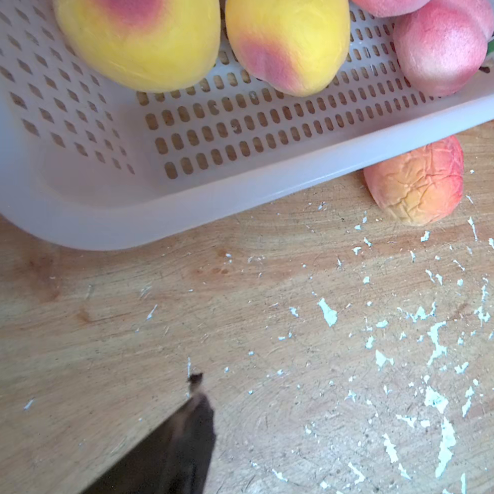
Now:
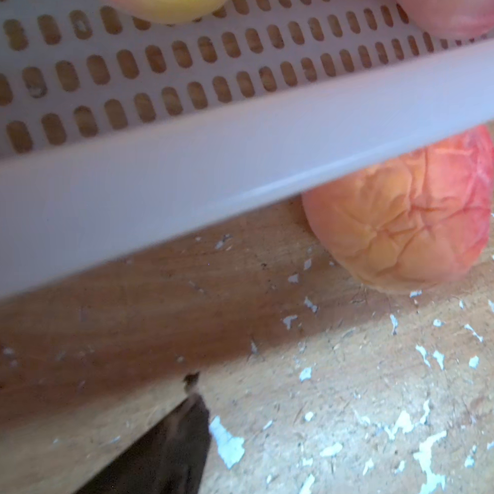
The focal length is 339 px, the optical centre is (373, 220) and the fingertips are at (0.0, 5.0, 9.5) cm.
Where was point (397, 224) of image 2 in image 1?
[419, 183]
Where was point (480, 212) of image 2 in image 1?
[457, 177]
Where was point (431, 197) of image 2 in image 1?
[434, 169]
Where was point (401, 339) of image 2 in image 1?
[417, 265]
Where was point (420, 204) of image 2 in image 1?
[430, 173]
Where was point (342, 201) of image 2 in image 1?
[393, 175]
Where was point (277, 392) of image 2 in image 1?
[352, 288]
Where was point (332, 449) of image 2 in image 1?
[382, 323]
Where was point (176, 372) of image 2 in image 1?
[302, 272]
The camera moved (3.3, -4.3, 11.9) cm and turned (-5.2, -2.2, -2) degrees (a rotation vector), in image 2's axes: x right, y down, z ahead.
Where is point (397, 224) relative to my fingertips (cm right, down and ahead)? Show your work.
In image 1: (419, 183)
Lens distortion: small, but non-square pixels can throw off triangulation
Depth by eye ≈ 10.2 cm
Right of the camera = (x − centre x) × depth ÷ focal length = (397 − 373) × 10.2 ÷ 339 = 0.7 cm
Down from the camera = (y − centre y) × depth ÷ focal length = (224 − 220) × 10.2 ÷ 339 = 0.1 cm
Offset = (right, down, depth) − fingertips = (0.7, 0.1, 10.2) − (0.0, 5.0, 9.5) = (0.7, -4.9, 0.7) cm
Would the fingertips close on that exact spot? no
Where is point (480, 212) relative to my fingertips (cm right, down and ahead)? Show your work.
In image 1: (457, 177)
Lens distortion: small, but non-square pixels can throw off triangulation
Depth by eye ≈ 10.6 cm
Right of the camera = (x − centre x) × depth ÷ focal length = (480 − 373) × 10.6 ÷ 339 = 3.3 cm
Down from the camera = (y − centre y) × depth ÷ focal length = (212 − 220) × 10.6 ÷ 339 = -0.3 cm
Offset = (right, down, depth) − fingertips = (3.3, -0.3, 10.6) − (0.0, 5.0, 9.5) = (3.3, -5.3, 1.1) cm
Would the fingertips close on that exact spot? no
